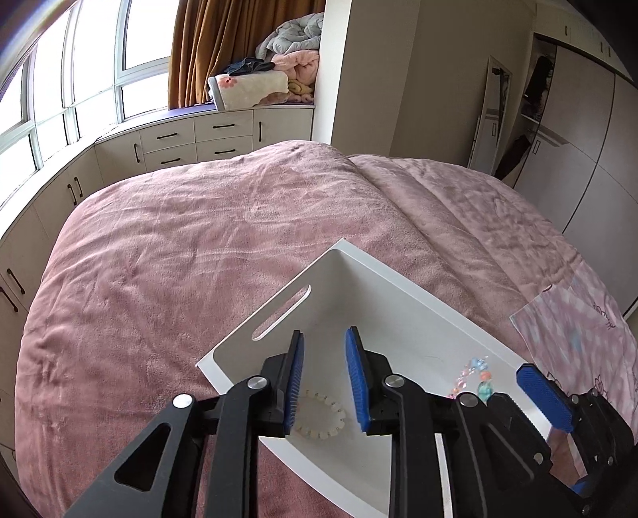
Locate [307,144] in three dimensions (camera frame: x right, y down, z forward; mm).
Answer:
(-37, -339, 573)

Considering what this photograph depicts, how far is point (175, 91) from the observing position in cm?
115.5

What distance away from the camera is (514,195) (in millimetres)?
814

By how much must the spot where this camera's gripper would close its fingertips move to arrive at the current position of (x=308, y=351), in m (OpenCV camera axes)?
(-0.015, 0.055, 0.150)

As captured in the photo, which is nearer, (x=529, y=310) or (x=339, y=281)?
(x=339, y=281)

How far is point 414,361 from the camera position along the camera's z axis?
25.9 cm

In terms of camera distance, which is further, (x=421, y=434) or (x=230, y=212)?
(x=230, y=212)

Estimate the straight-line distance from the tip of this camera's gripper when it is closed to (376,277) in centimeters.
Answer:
11.3

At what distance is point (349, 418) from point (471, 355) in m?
0.139

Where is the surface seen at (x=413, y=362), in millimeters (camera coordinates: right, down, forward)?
(108, 102, 259)

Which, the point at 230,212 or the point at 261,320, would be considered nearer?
the point at 261,320

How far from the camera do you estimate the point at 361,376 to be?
3.44 inches

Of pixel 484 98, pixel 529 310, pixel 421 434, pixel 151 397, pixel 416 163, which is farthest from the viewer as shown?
pixel 484 98

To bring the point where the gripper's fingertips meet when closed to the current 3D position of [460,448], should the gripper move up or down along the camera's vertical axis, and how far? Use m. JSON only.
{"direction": "down", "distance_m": 0.019}

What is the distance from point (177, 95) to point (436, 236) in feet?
6.323

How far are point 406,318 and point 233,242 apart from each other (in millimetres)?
285

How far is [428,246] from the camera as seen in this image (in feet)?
1.182

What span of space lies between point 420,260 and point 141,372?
402mm

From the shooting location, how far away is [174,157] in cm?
116.6

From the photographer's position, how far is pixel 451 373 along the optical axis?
0.227m

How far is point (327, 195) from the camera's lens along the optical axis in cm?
42.4

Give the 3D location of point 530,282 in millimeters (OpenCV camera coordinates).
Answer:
(493, 16, 421)

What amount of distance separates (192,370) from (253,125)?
1.425m

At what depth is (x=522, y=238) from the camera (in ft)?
1.850

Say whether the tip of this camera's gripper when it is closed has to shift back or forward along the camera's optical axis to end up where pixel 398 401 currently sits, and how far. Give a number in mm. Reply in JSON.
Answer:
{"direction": "back", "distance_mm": 58}

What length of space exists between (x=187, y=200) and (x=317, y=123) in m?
1.149

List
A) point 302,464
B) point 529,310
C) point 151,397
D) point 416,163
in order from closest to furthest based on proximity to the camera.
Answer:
point 302,464, point 151,397, point 529,310, point 416,163
